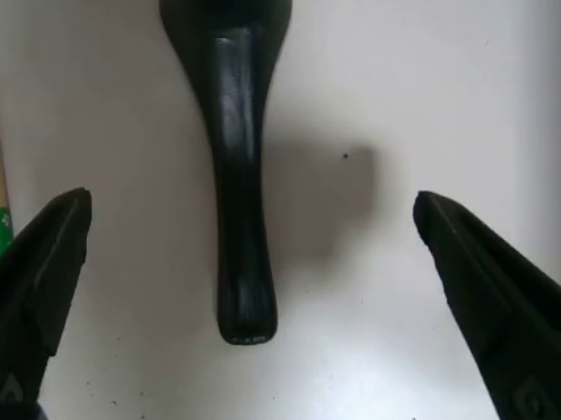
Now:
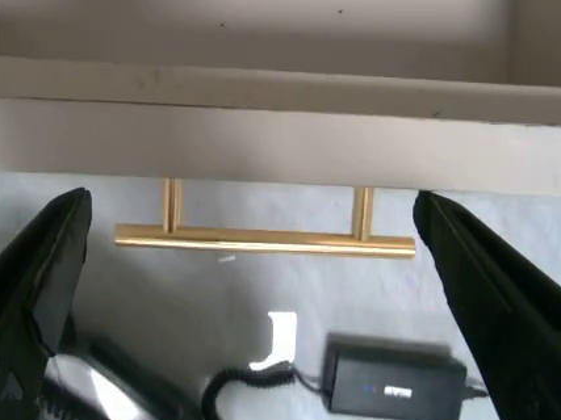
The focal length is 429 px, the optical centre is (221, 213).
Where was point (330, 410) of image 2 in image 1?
out of view
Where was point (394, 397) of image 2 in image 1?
out of view
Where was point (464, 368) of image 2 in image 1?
out of view
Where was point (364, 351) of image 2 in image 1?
out of view
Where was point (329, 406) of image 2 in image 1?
out of view
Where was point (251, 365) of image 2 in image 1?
out of view
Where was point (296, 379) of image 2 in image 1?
out of view
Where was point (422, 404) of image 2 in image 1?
out of view
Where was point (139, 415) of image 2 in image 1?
out of view
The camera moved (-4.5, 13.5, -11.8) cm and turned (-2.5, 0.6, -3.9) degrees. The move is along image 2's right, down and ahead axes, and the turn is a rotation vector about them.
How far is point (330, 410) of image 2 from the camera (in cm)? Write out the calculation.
Match in image 1: out of view, so can't triangulate
Depth: about 68.2 cm
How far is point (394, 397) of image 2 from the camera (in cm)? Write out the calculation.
Match in image 1: out of view, so can't triangulate
Depth: about 67.8 cm
